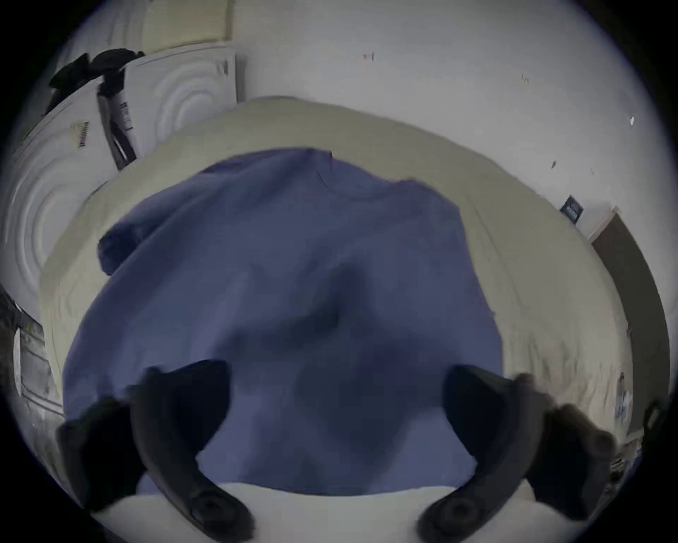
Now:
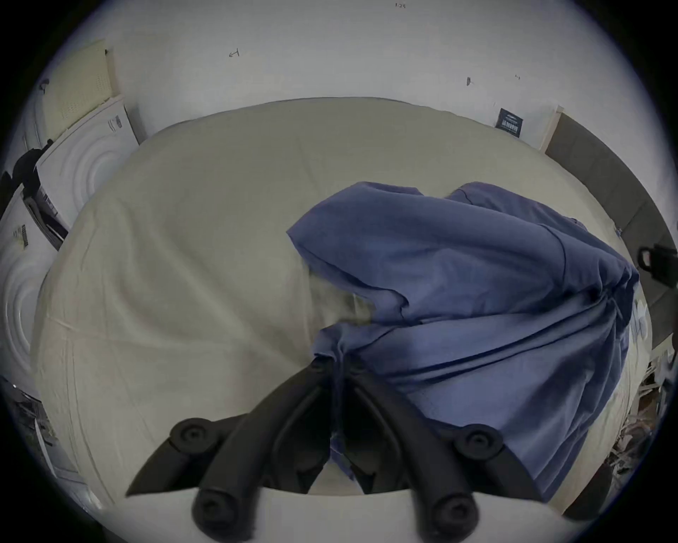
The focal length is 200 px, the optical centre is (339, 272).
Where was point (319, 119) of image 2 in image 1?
[464, 169]
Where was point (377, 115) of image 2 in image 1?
[498, 182]
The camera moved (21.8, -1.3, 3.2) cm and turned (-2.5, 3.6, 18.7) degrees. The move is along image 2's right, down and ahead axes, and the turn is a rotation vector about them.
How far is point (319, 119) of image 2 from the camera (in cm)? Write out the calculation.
Match in image 1: (464, 169)
Lens distortion: too large to triangulate
Depth by eye ≈ 34.5 cm
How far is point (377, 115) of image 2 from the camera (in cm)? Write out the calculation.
Match in image 1: (498, 182)
Lens distortion: too large to triangulate
Depth by eye ≈ 38.1 cm
